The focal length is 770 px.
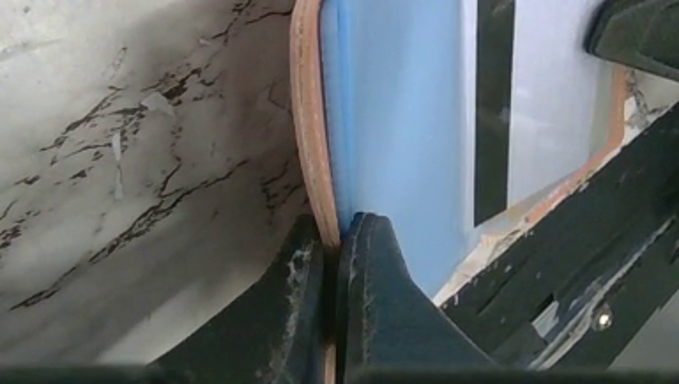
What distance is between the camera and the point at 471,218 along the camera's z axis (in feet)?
0.639

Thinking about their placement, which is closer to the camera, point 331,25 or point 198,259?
point 331,25

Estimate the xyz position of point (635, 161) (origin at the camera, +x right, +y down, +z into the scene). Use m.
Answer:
(0.118, -0.012, 0.299)

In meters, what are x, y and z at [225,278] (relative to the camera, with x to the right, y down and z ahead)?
(-0.023, 0.017, 0.158)

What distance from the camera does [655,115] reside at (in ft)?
0.978

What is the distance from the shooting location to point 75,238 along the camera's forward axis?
0.129 meters

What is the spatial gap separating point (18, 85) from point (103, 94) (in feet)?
0.045

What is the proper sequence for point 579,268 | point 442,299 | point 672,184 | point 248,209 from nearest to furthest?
point 248,209 < point 442,299 < point 579,268 < point 672,184

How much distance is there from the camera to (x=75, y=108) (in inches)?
4.74

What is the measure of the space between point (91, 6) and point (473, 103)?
9.3cm

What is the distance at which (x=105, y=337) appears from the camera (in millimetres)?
142

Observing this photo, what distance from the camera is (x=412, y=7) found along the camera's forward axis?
0.149 metres

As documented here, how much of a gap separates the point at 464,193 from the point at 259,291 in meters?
0.095

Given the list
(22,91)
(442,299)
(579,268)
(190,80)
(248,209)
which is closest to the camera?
(22,91)

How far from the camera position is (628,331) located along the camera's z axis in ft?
1.189

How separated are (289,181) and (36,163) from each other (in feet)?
0.180

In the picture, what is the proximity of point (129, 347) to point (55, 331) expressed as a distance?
0.017m

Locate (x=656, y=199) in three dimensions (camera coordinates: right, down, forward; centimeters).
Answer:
(14.0, 0.3, 33.1)

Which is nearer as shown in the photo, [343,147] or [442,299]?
[343,147]

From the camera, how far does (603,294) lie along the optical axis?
12.47 inches

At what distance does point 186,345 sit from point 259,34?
7.1cm

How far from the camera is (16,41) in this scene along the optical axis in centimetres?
11.0

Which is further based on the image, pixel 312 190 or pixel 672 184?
pixel 672 184
